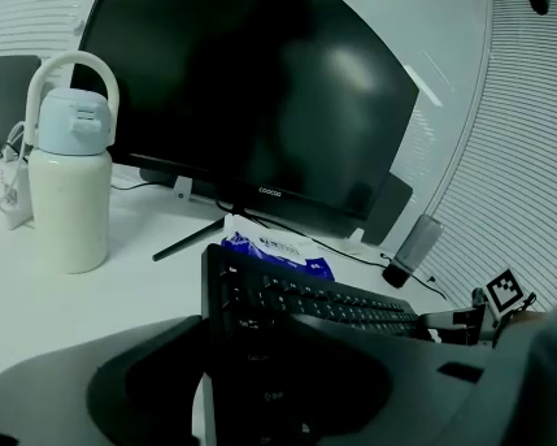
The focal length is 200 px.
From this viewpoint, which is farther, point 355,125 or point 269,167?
point 355,125

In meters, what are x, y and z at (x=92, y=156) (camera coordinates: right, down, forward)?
(-0.155, -0.058, 0.115)

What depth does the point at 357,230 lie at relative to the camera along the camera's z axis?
64.1cm

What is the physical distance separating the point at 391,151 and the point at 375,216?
0.255m

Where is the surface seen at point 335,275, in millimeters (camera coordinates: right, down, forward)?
(123, 109, 411)

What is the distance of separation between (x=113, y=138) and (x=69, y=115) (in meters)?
0.064

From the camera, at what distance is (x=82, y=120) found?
92mm

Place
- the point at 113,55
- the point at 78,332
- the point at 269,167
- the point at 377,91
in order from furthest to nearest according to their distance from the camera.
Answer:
the point at 377,91, the point at 269,167, the point at 113,55, the point at 78,332

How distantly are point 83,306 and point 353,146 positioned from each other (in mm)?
471

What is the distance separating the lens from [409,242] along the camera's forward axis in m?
0.485

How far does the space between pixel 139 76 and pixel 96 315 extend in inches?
10.31

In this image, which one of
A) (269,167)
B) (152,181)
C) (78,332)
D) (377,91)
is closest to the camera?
(78,332)

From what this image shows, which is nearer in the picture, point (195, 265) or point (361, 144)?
point (195, 265)

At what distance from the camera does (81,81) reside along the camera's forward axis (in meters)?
0.118

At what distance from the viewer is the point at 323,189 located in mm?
379

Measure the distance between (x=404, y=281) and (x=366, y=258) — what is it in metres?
0.128

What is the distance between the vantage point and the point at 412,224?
80.8cm

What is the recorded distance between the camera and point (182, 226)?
31.0 centimetres

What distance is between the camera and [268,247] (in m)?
0.303

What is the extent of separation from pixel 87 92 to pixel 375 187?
0.540 metres

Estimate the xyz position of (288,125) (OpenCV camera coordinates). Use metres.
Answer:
(0.019, -0.147, 0.280)

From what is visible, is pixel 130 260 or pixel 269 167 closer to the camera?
pixel 130 260

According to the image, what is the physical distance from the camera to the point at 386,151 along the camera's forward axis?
42.3cm
